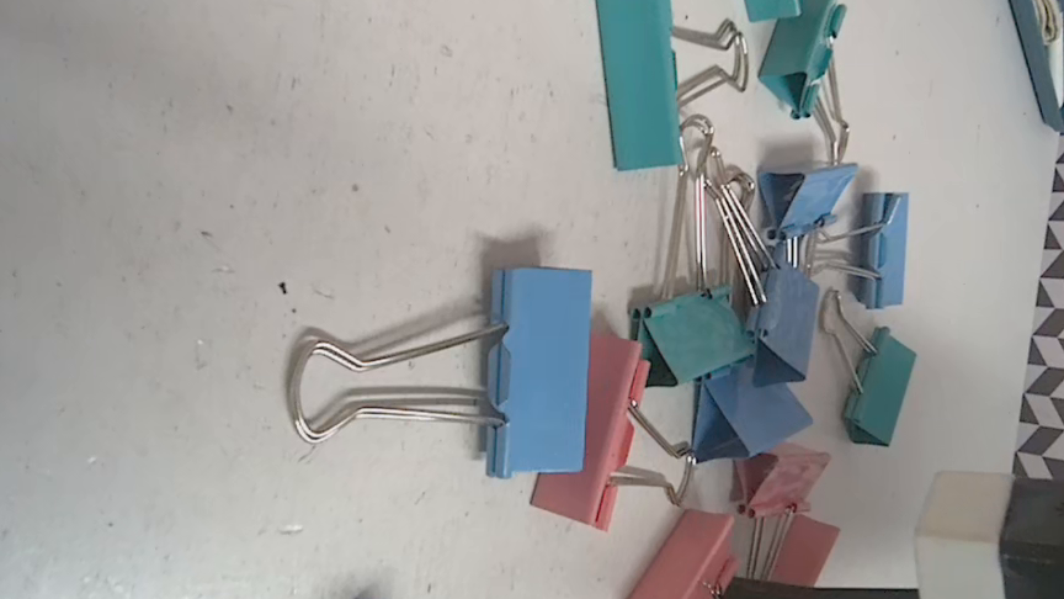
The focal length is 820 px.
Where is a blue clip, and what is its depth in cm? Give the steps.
Pixel: (537, 370)
Edges: (486, 370), (587, 375)
Size in pixels = sqrt((587 - 486)^2 + (375 - 370)^2) = 101 px
Actual size ≈ 2.8 cm
Distance = focal length * actual size / size in pixels = 820 * 2.8 / 101 = 22.7 cm
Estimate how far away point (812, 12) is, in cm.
31.6
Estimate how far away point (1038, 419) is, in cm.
75.7
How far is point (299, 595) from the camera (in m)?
0.184
